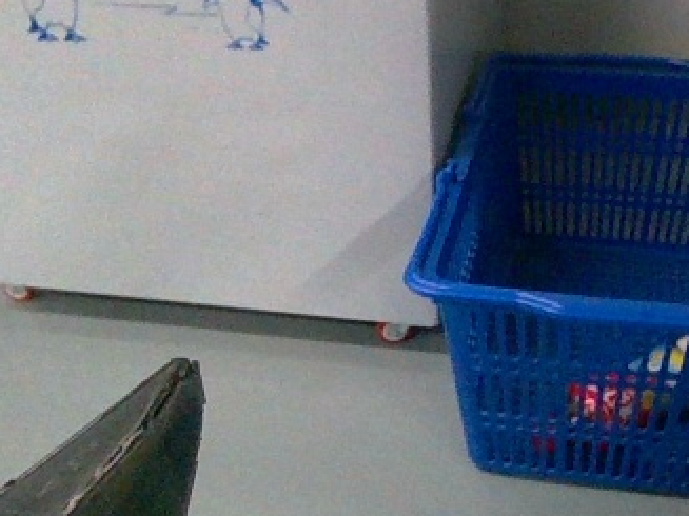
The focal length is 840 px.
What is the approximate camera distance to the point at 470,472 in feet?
2.598

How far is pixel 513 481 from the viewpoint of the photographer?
77.6 cm

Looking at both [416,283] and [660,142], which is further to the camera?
[660,142]

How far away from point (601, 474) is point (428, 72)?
15.34 inches

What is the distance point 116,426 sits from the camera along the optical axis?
91mm

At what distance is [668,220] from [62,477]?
981mm

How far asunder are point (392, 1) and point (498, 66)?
0.867 feet

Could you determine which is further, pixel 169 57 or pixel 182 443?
pixel 169 57

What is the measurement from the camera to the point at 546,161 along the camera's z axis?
97.1 centimetres

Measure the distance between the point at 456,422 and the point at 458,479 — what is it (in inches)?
2.59

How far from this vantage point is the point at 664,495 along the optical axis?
0.740 metres

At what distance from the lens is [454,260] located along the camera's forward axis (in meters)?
0.716

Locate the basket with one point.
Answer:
(639, 281)

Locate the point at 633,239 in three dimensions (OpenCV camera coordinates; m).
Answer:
(0.355, -0.022, 0.999)

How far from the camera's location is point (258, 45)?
71.2 centimetres

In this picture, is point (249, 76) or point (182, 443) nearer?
point (182, 443)

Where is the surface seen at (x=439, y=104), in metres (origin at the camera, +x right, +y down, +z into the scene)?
(0.085, -0.138, 0.746)

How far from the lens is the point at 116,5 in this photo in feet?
2.374
